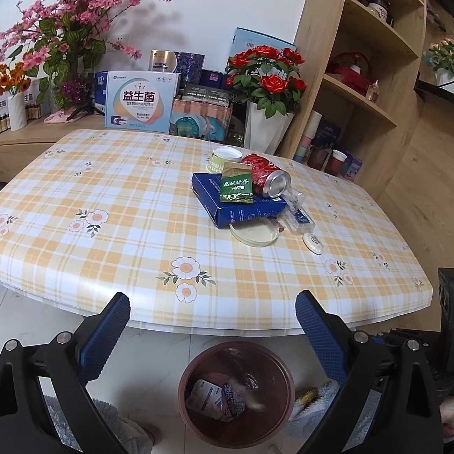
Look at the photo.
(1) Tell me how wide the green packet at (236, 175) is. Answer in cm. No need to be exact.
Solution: 5
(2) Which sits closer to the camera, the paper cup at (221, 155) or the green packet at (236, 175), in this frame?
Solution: green packet
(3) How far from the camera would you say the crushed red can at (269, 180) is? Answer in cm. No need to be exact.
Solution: 36
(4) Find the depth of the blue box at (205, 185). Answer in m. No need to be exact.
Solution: 0.38
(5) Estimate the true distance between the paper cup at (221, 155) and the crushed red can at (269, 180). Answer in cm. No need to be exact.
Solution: 17
